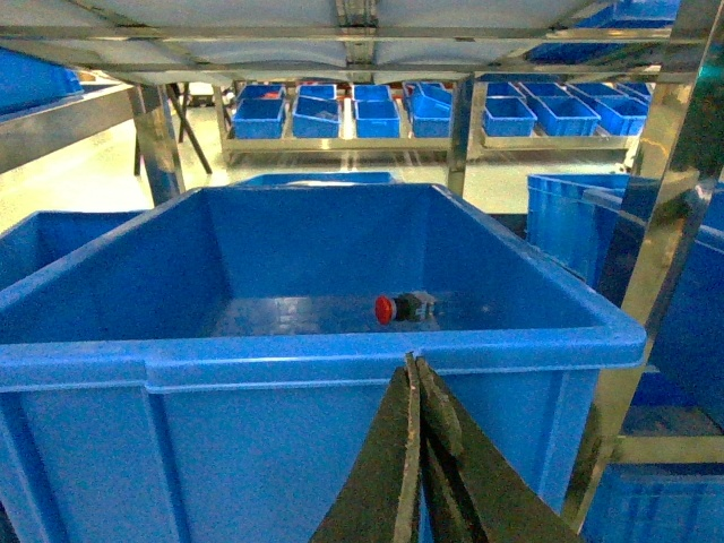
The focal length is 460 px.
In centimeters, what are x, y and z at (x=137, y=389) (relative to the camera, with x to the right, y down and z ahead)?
(-10.5, 4.8, 20.5)

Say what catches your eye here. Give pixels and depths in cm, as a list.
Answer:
- red button [404,307]: 56.5 cm

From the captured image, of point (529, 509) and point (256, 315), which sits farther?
point (256, 315)

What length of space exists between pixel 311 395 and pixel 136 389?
7.8cm

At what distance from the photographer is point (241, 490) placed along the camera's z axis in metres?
0.238

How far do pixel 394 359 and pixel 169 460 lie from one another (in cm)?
12.5

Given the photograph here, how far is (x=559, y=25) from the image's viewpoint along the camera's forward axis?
463 mm

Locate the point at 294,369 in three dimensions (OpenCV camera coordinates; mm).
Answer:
(-33, 37, 197)

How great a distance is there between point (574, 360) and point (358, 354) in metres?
0.103

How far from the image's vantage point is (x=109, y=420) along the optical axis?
214mm

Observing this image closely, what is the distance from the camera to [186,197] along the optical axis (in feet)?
1.905

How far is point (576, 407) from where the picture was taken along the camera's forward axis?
23.4 centimetres

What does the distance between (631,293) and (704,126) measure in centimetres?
12.3

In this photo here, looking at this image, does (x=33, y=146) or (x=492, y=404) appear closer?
(x=492, y=404)

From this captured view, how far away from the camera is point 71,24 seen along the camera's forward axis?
0.440 meters

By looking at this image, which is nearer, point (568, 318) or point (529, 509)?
point (529, 509)

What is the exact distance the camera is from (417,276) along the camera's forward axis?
2.296ft

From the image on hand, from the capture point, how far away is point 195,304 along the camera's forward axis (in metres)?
0.572
